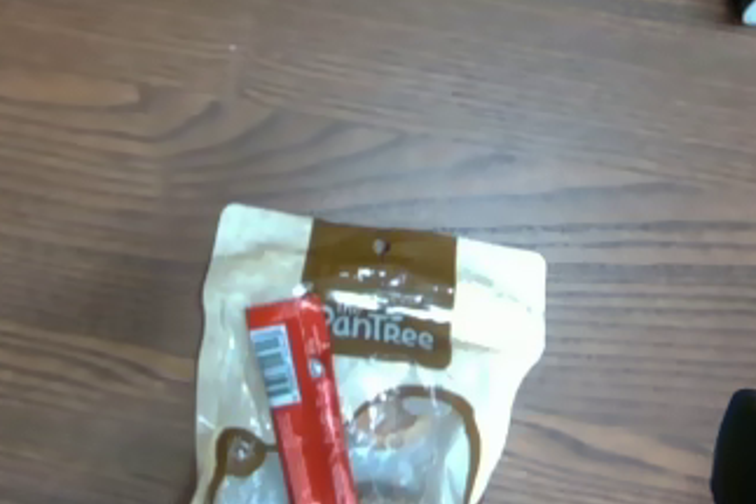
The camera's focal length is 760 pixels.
**What distance is the snack bag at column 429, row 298 from the robot's fingertips?**
25cm

